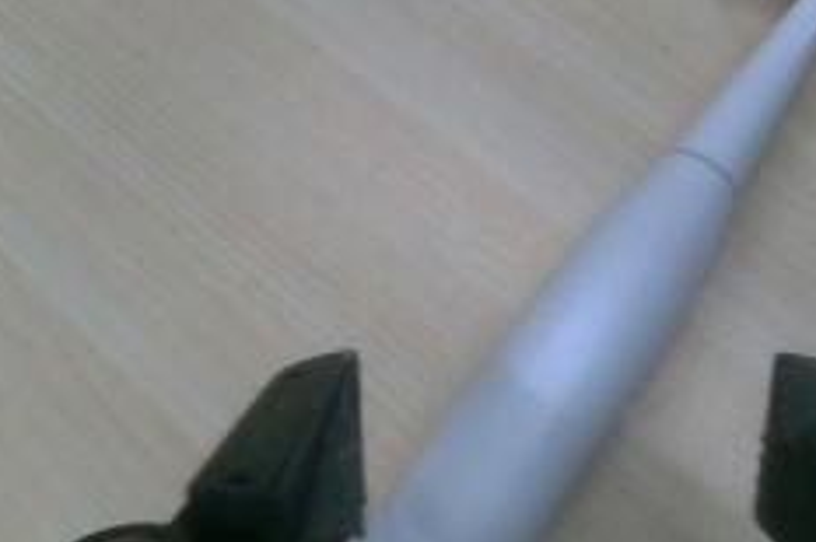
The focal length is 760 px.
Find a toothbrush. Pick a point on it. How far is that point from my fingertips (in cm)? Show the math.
Where the fingertips would meet: pixel (552, 411), depth: about 11.2 cm
Toothbrush: pixel (460, 522), depth: about 13.0 cm
Forward = object depth - fingertip depth = 13.0 - 11.2 = 1.8 cm
Right of the fingertips: about -1.4 cm
Down from the fingertips: about 2.0 cm
Straight-line distance = sqrt(forward^2 + right^2 + down^2) = sqrt(1.8^2 + (-1.4)^2 + 2.0^2) = 3.0 cm
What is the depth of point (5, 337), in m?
0.161
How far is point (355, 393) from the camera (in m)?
0.096
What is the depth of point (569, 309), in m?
0.140
